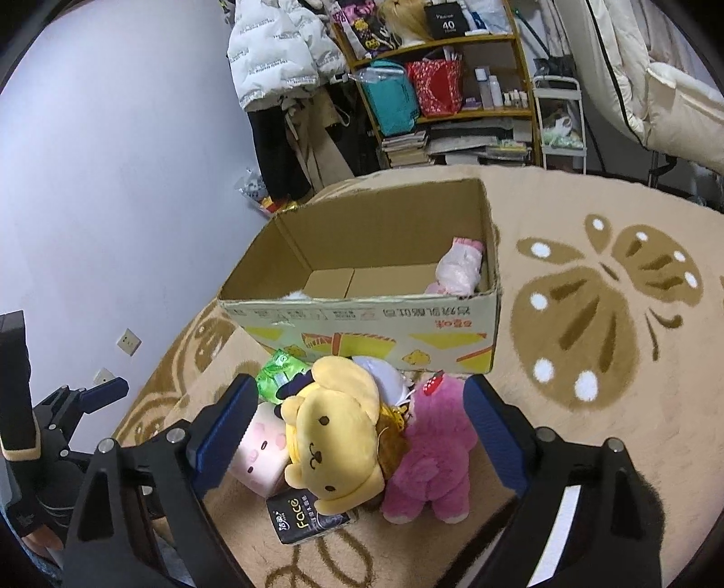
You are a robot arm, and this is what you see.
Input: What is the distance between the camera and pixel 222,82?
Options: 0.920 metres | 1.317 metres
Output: 0.920 metres
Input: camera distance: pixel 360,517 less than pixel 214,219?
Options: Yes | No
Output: Yes
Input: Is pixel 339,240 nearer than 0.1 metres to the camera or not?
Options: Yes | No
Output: No
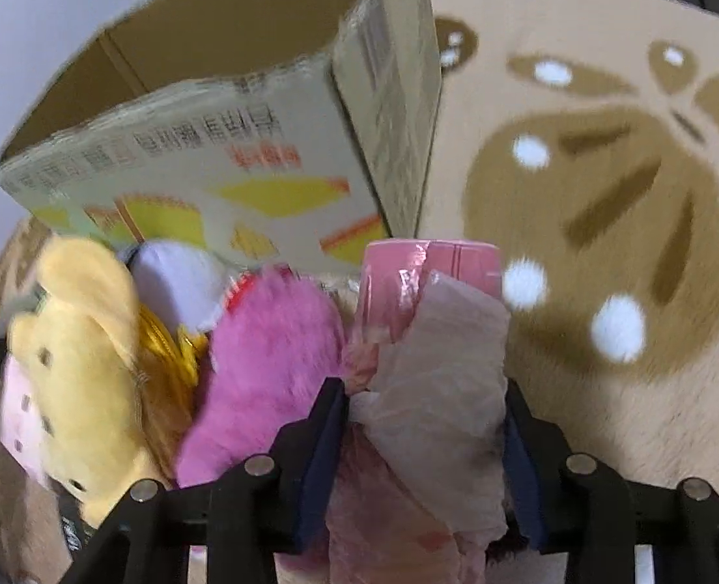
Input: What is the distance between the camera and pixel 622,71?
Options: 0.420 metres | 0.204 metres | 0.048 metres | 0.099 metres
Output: 0.204 metres
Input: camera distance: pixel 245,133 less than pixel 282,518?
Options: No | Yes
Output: No
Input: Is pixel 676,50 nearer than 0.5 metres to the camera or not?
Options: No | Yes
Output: Yes
